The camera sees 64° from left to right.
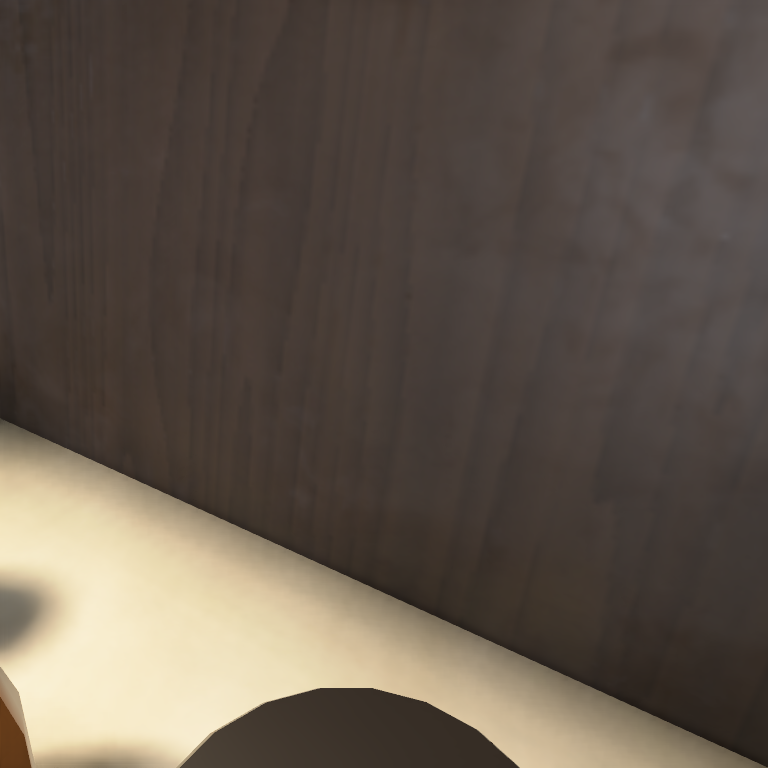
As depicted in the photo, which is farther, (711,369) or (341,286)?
(341,286)

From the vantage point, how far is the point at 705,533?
242 millimetres

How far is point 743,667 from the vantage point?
9.76 inches

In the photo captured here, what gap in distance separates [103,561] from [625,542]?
25.4 cm

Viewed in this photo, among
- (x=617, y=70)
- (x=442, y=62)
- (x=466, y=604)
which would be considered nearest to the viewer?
(x=617, y=70)

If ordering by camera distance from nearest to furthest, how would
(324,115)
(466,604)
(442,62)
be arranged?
(442,62) → (324,115) → (466,604)

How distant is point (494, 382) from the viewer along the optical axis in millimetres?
266

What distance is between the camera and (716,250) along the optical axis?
0.711 feet

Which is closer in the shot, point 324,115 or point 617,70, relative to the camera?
point 617,70

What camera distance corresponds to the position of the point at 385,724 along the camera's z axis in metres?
0.12

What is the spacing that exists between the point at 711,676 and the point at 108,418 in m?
0.35

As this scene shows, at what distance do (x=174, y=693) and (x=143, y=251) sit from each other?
22.6 cm

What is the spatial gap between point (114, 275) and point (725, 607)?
13.76 inches

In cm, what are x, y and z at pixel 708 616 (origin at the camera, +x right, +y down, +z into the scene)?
(13.2, 9.5, 24.9)

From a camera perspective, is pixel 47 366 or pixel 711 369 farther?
pixel 47 366

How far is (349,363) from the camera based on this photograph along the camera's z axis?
298mm

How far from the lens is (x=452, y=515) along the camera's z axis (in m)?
0.29

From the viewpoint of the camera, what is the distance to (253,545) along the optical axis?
346mm

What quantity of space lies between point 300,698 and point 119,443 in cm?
30.9

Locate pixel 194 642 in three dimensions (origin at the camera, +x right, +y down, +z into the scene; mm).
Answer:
(-85, 116, 273)

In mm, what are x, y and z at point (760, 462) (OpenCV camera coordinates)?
(140, 29, 227)

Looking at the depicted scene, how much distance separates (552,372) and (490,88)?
11.5 centimetres

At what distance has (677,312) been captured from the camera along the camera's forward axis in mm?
227
